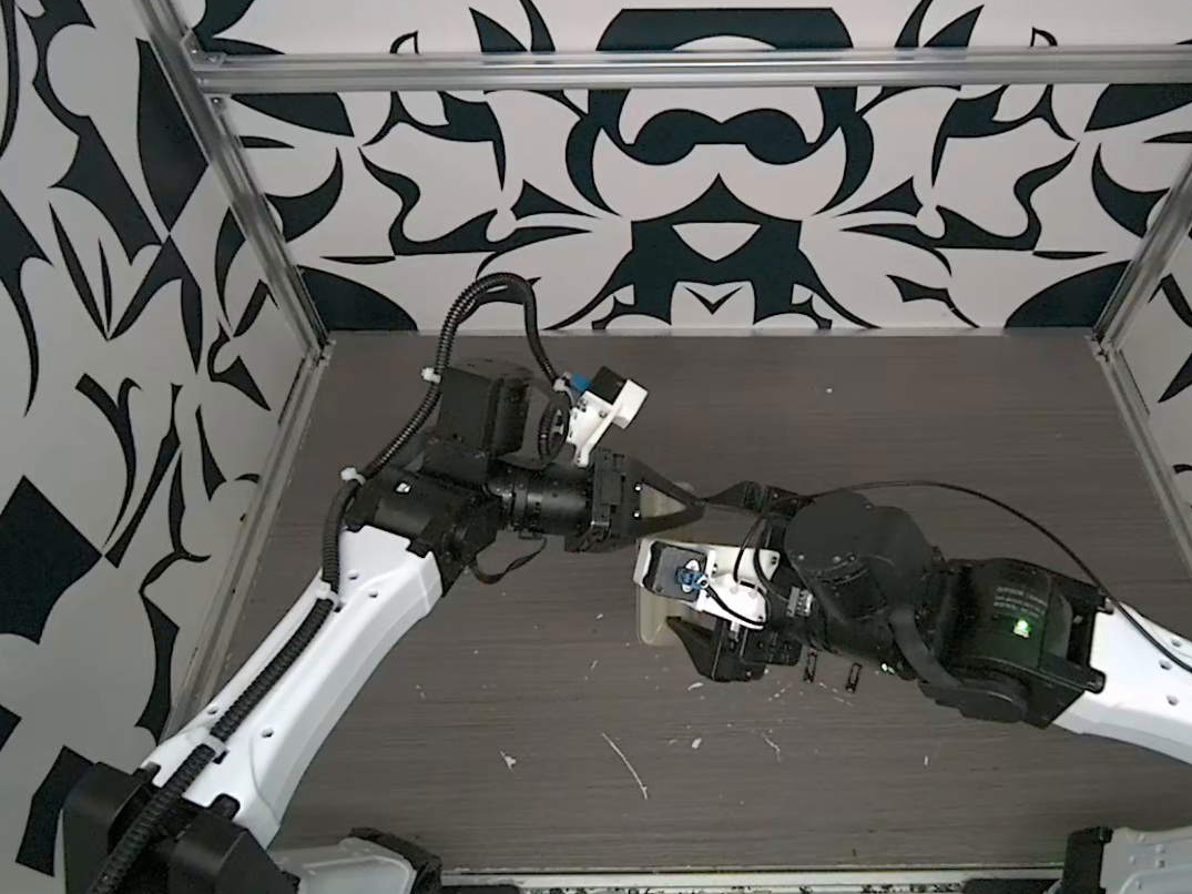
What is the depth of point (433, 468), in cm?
60.2
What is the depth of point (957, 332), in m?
1.276
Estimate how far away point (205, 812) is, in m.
0.401
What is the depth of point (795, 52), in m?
0.977
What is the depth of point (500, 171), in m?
1.075
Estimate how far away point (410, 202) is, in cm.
110.7
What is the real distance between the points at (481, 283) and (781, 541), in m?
0.283
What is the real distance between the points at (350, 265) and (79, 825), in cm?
90.7
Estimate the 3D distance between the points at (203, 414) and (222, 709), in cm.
67.0
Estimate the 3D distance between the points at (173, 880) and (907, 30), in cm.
98.2
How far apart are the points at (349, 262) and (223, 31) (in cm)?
32.8
